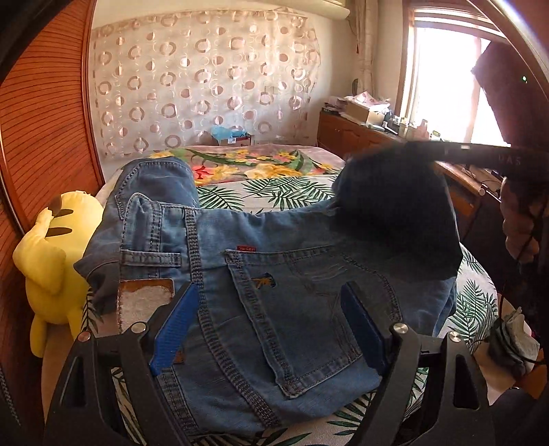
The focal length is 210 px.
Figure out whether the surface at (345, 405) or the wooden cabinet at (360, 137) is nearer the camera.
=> the surface at (345, 405)
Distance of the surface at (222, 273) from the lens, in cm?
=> 18.9 centimeters
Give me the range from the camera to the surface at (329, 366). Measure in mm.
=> 149 millimeters
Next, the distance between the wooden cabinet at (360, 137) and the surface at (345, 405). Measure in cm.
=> 197.5 centimeters
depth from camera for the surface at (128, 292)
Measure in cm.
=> 14.0 centimeters
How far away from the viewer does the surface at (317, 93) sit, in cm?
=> 187.4 centimeters
